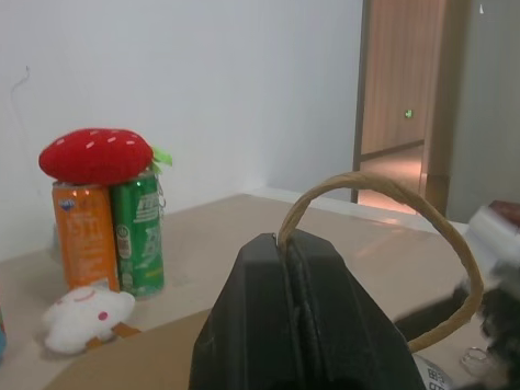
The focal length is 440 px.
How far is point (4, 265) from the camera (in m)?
0.60
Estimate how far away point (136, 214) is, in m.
0.48
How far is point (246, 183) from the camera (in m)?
0.96
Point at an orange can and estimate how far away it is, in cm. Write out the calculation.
Location: (82, 206)
Edge pixels: (60, 239), (112, 233)
Size in the image = sqrt((112 - 60)^2 + (239 - 233)^2) = 52 px
True size ≈ 5.3 cm
Depth = focal length * true size / size in the image = 440 * 5.3 / 52 = 44.8 cm
